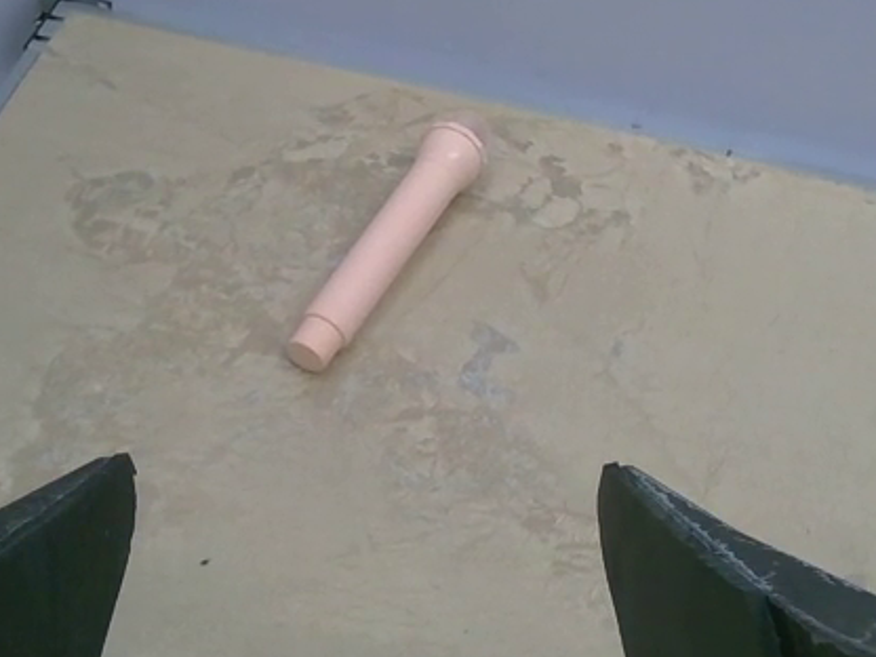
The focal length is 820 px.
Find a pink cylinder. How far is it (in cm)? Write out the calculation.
Position in the image: (451, 154)
Opposite edges: (367, 227), (409, 256)
Span in pixels = sqrt((409 - 367)^2 + (256 - 227)^2) = 51 px
Actual span: about 3.1 cm
Distance = focal length * actual span / span in pixels = 820 * 3.1 / 51 = 49.8 cm
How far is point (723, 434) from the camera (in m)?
0.501
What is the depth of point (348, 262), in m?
0.493
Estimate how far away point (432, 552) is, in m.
0.420
